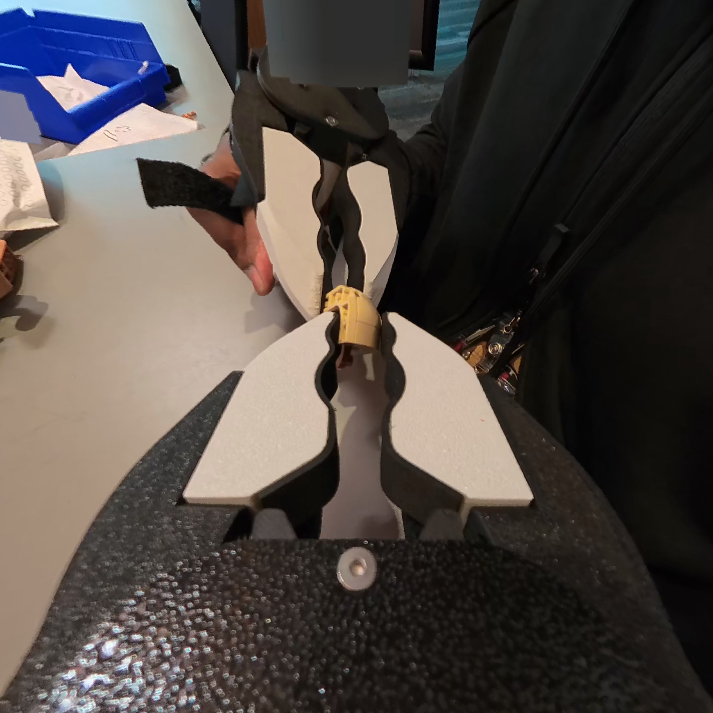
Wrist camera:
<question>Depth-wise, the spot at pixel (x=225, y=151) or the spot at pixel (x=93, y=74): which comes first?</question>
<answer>The spot at pixel (x=225, y=151).</answer>
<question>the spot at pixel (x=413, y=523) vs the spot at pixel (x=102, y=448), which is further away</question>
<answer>The spot at pixel (x=102, y=448).</answer>
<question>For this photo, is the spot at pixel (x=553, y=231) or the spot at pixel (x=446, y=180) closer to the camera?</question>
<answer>The spot at pixel (x=553, y=231).</answer>
